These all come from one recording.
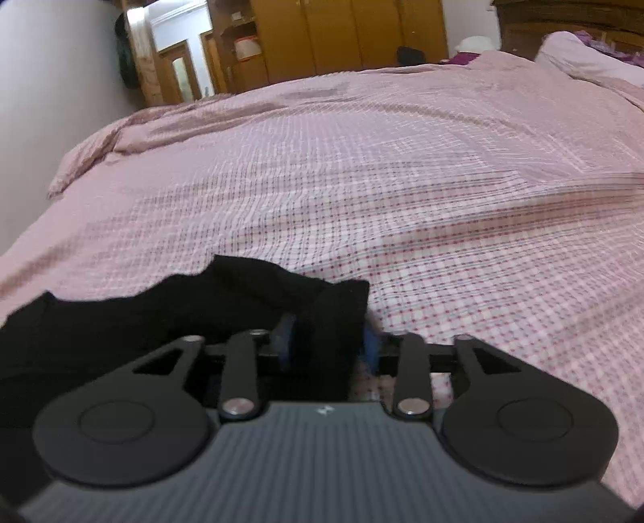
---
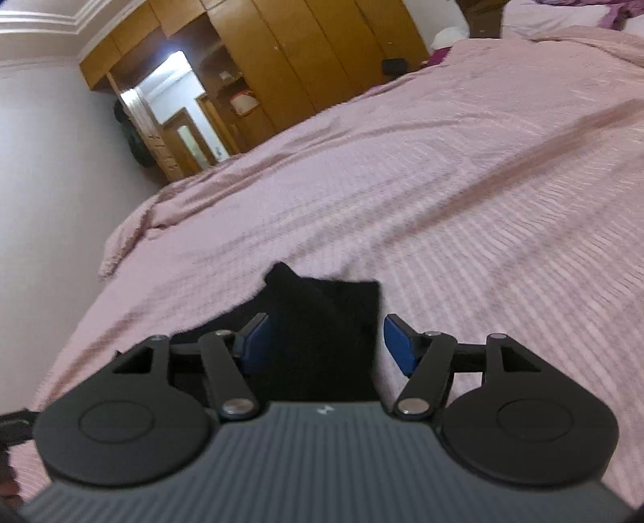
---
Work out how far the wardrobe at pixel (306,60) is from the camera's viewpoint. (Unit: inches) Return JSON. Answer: {"answer_in": 98.4}
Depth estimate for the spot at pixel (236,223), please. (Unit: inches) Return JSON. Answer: {"answer_in": 24.5}
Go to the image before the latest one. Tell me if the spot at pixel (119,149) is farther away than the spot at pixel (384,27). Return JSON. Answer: {"answer": false}
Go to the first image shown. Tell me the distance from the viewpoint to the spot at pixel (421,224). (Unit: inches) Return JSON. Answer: {"answer_in": 8.7}
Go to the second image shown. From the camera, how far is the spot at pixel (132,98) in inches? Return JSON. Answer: {"answer_in": 97.2}
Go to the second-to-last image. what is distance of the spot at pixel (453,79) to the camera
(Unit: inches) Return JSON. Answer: {"answer_in": 31.2}
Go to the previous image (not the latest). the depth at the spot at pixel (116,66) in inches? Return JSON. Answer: {"answer_in": 82.1}
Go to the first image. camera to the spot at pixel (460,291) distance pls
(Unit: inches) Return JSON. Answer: {"answer_in": 6.7}
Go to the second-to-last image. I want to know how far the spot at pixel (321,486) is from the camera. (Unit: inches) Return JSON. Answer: {"answer_in": 1.5}
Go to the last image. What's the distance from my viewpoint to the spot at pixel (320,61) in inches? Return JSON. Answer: {"answer_in": 98.5}
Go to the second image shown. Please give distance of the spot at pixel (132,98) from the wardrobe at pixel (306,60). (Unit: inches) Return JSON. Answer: {"answer_in": 77.4}
